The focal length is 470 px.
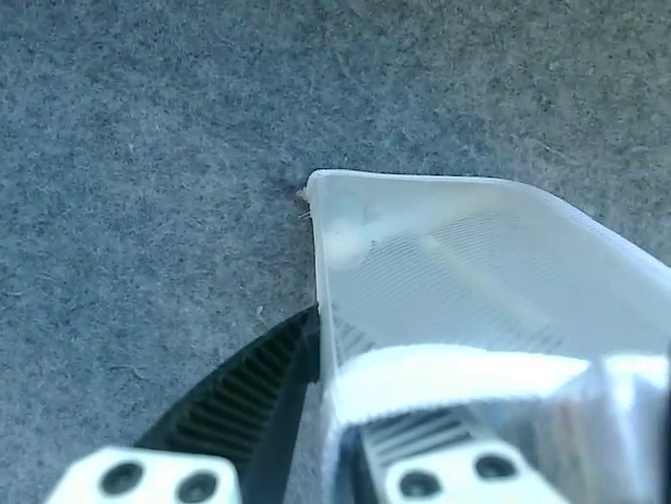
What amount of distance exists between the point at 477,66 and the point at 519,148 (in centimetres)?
5.1

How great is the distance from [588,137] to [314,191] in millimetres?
159

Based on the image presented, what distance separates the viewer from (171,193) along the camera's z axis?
0.261m

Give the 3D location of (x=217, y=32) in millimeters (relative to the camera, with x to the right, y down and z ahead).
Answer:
(-66, -118, 256)

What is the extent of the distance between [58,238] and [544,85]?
0.282 m

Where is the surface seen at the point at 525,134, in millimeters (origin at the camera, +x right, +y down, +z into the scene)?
(105, -66, 269)

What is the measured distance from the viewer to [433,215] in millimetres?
251

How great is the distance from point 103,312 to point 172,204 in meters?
0.071

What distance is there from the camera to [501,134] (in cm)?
26.8

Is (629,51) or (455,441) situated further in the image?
(629,51)

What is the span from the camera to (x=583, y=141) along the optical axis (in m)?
0.271

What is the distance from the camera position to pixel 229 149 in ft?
0.855

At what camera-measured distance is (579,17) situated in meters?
0.266

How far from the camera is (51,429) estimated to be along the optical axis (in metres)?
0.267

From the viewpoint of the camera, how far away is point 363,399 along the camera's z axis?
90mm

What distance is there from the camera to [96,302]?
263mm

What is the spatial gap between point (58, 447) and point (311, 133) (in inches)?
8.93

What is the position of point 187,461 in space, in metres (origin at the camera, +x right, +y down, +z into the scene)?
(-0.024, 0.033, 0.075)

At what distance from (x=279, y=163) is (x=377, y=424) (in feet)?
0.652

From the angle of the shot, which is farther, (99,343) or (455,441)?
(99,343)
